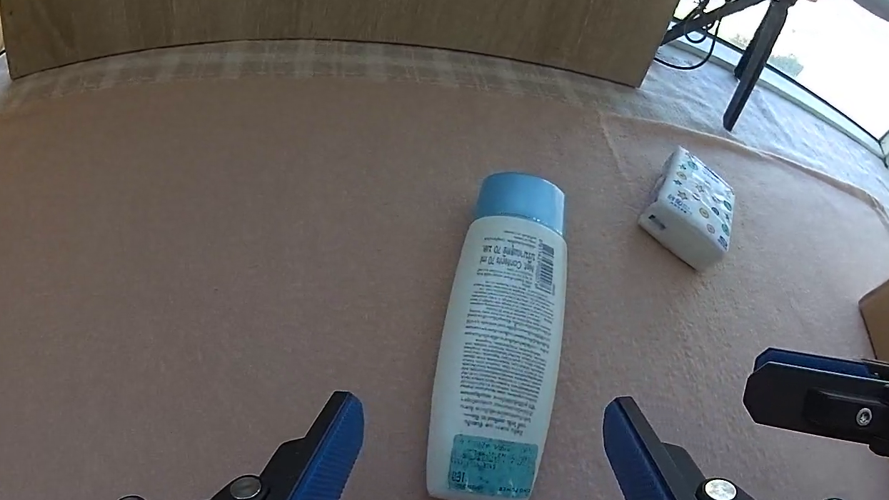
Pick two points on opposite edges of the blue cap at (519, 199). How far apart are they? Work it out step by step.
True size ≈ 4.0 cm
Endpoints: (479, 192), (563, 208)
Size in pixels = √((563 − 479)² + (208 − 192)²) = 86 px
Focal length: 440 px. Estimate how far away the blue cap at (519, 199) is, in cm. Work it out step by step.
Distance = focal length × true size / size in pixels = 440 × 4.0 / 86 = 20.5 cm
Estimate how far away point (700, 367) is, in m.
0.21
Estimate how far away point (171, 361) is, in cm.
13.8
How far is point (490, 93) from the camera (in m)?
0.28
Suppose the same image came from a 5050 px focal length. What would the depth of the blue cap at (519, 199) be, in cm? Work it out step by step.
Distance = focal length × true size / size in pixels = 5050 × 4.0 / 86 = 234.9 cm
